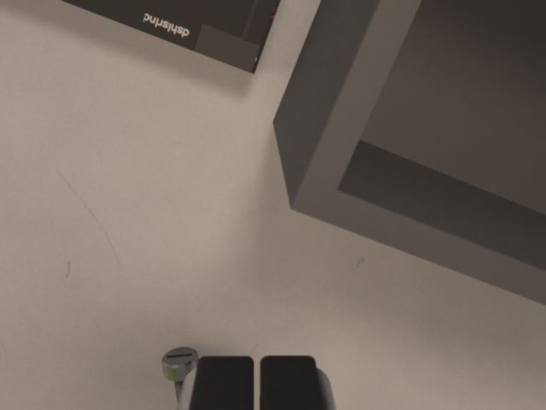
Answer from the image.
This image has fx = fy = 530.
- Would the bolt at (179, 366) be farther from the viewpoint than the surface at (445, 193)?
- yes
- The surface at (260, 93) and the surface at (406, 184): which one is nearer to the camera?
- the surface at (406, 184)
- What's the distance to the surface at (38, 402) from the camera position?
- 178 mm
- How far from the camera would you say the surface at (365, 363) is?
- 177 mm
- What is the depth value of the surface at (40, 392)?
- 176 mm
